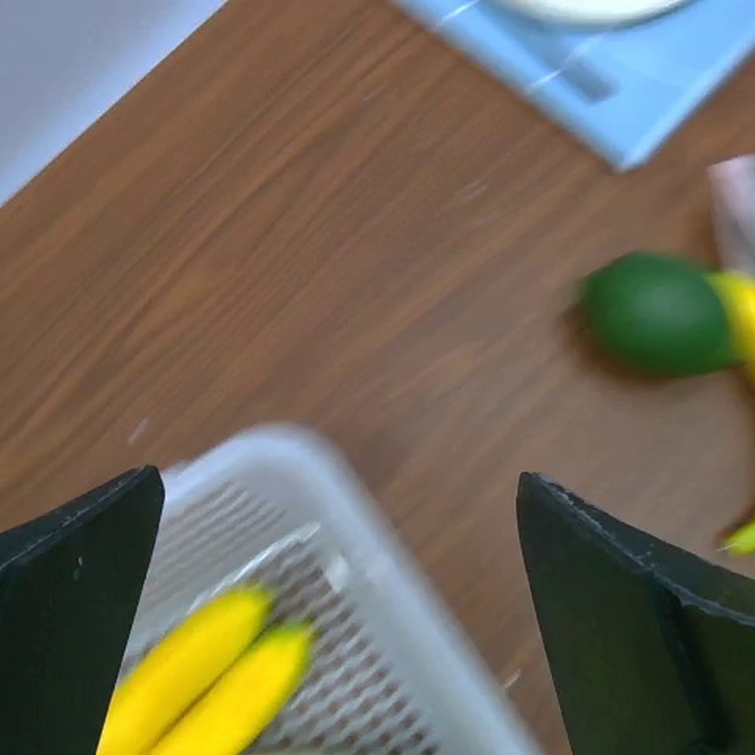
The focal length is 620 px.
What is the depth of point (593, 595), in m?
0.099
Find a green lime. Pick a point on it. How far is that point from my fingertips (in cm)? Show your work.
Where the fingertips would meet: at (336, 484), depth: about 14.8 cm
Green lime: at (655, 313), depth: about 31.8 cm
Ahead = object depth - fingertip depth = 31.8 - 14.8 = 17.0 cm
Right of the fingertips: about 15.7 cm
Down from the fingertips: about -6.0 cm
Straight-line distance = sqrt(ahead^2 + right^2 + down^2) = sqrt(17.0^2 + 15.7^2 + (-6.0)^2) = 23.9 cm
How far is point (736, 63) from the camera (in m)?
0.398
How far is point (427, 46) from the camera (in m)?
0.430
